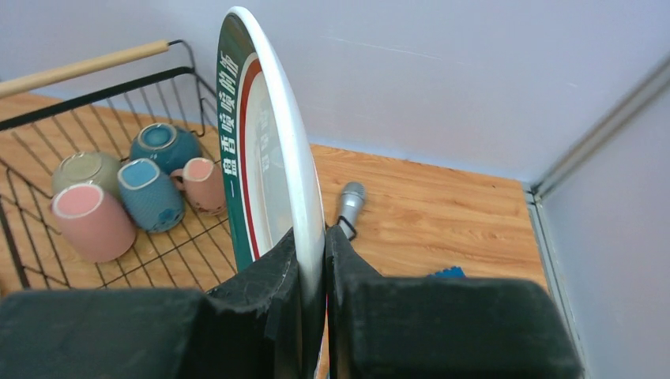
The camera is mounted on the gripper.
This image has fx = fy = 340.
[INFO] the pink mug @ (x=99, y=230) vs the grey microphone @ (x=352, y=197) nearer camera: the pink mug
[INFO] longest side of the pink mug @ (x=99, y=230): 120 mm
